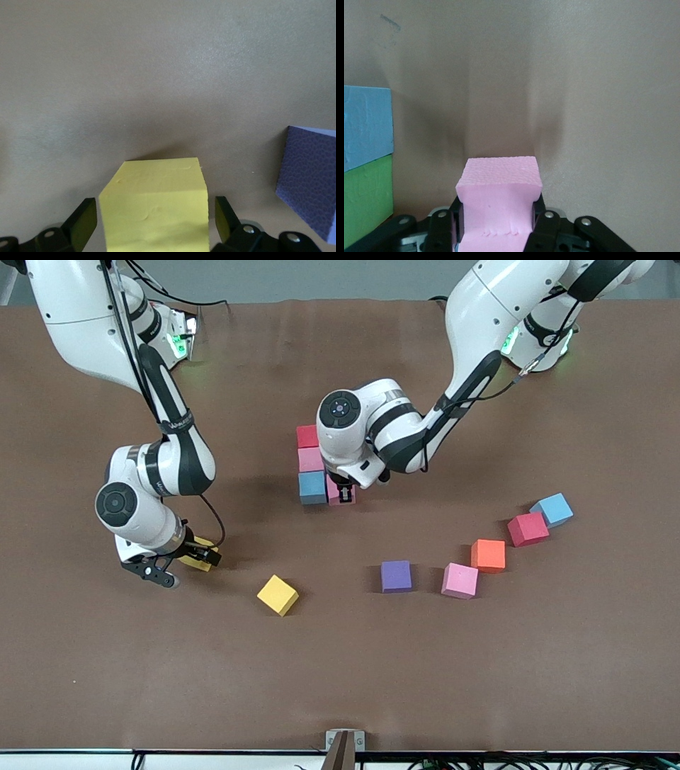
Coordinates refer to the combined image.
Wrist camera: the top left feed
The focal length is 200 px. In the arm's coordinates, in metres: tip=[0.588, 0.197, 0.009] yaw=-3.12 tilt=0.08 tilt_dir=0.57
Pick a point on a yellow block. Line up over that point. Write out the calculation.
Yellow block: pixel (155, 210)
Spot straight below the gripper: (155, 200)
Gap right in the image ≈ 0.006 m
Gap up in the image ≈ 0.022 m, ignoring height (the point only appears below the landing spot because of the viewpoint)
Image right, in the arm's axes = (cos(yaw), sin(yaw)) = (cos(-3.12), sin(-3.12)) = (-1.000, -0.022)
Image up, in the arm's axes = (-sin(yaw), cos(yaw)) = (0.022, -1.000)
Move = gap right × image right + gap up × image up = 0.006 × (-1.000, -0.022) + 0.022 × (0.022, -1.000) = (-0.006, -0.022) m
New position = tip + move = (0.588, 0.197) + (-0.006, -0.022) = (0.582, 0.175) m
Distance to move = √((-0.006)² + (-0.022)²) = 0.023 m
Already lined up (within 0.02 m)? 0.023 ≥ 0.02, so no
